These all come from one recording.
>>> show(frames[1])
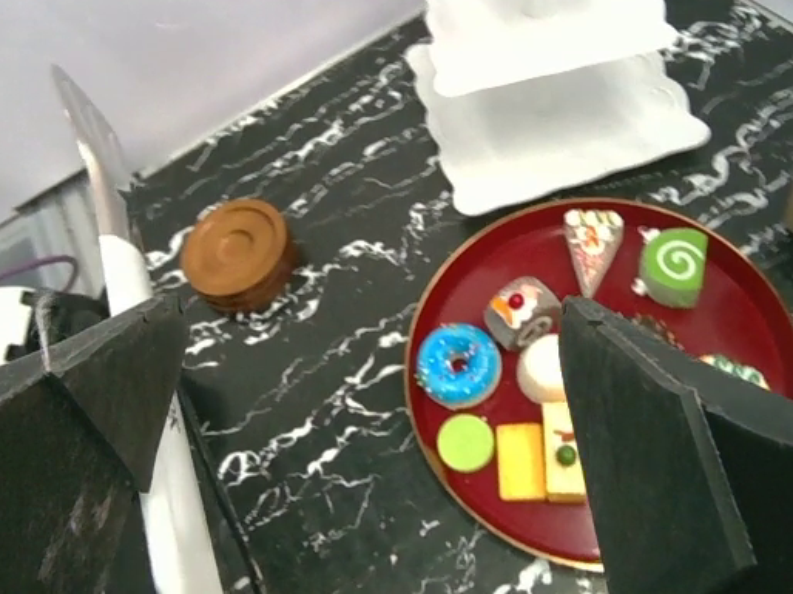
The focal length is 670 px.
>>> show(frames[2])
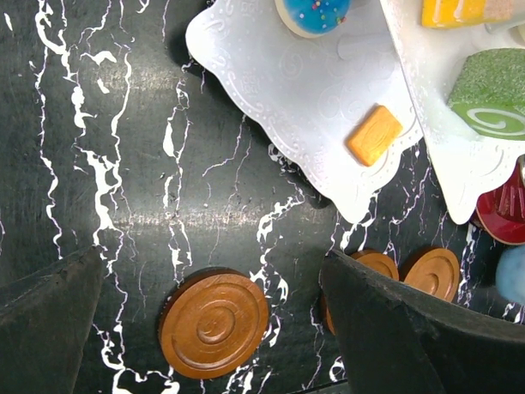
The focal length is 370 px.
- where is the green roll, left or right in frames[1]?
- Right
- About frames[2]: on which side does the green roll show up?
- Right
